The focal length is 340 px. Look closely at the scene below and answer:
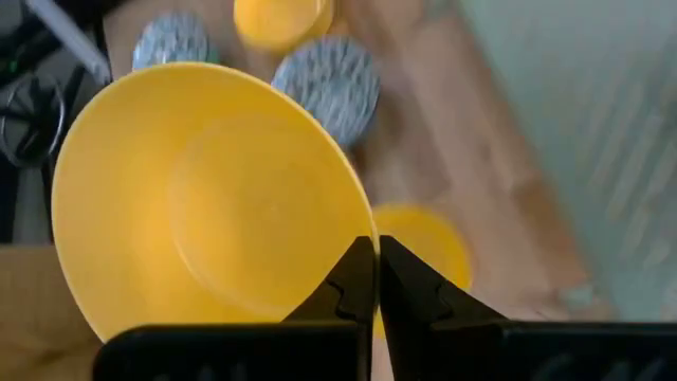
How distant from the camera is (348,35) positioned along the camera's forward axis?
39.6 centimetres

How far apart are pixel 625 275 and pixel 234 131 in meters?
0.33

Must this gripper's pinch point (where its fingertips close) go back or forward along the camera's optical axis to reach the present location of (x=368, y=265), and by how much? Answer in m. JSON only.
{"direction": "back", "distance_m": 0.028}

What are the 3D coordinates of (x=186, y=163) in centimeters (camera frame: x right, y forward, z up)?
(-6.8, 14.7, 1.2)

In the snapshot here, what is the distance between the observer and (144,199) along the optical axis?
14.8cm

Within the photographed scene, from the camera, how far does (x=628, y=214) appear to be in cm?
28.7

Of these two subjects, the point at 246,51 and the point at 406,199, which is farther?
the point at 246,51

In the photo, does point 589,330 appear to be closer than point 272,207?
Yes

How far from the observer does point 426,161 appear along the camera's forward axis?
1.145 ft

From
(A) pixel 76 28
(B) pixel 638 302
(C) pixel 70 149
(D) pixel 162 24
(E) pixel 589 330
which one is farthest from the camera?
(A) pixel 76 28

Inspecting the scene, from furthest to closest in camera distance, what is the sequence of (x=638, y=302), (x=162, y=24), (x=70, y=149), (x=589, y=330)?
(x=162, y=24), (x=638, y=302), (x=70, y=149), (x=589, y=330)

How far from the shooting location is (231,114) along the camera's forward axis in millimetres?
134

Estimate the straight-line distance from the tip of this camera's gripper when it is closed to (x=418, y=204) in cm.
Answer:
24.5

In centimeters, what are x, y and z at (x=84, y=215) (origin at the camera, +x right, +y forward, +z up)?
(-10.5, 13.6, -1.0)

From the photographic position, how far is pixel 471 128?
33.8cm

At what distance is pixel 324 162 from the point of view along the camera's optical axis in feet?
0.43

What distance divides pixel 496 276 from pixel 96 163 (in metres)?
0.31

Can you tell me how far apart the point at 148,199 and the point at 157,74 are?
0.190ft

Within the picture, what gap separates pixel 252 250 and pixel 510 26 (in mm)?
337

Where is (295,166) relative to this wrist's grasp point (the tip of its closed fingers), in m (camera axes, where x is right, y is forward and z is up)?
(-0.030, 0.027, 0.028)

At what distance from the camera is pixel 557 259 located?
30.0cm

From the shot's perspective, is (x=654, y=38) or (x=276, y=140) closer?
(x=276, y=140)

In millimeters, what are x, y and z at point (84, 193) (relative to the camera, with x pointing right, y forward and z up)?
(-103, 134, -1)

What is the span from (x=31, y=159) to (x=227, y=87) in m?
2.22

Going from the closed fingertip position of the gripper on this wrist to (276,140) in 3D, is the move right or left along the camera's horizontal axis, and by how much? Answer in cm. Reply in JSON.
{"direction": "left", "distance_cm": 3.7}

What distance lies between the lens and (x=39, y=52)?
571mm

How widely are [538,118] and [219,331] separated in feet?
1.17
